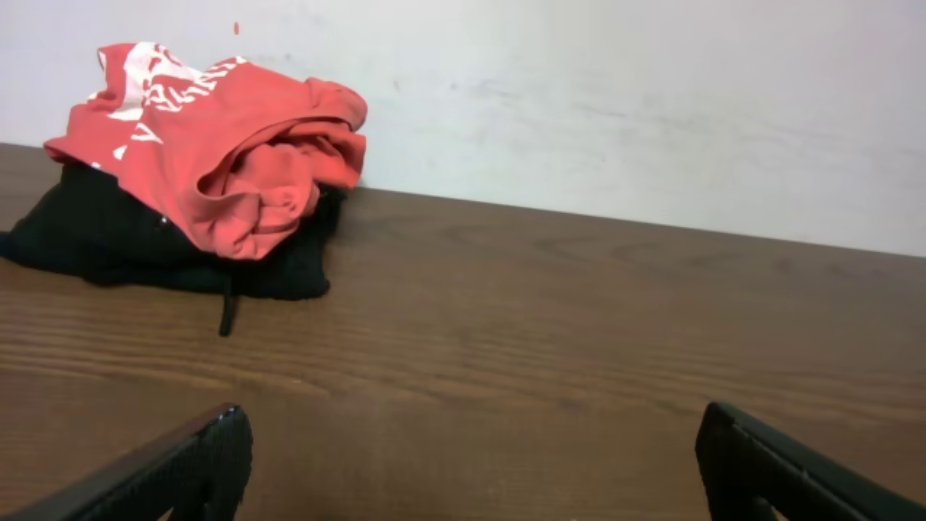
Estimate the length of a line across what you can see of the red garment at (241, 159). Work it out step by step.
Physical size ≈ 22.4 cm
Edges: (71, 114), (346, 187)
Apparent size = sqrt((346 - 71)^2 + (187 - 114)^2) = 285 px
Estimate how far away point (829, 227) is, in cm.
70.4
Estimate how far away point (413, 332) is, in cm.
38.3
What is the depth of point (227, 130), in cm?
33.4
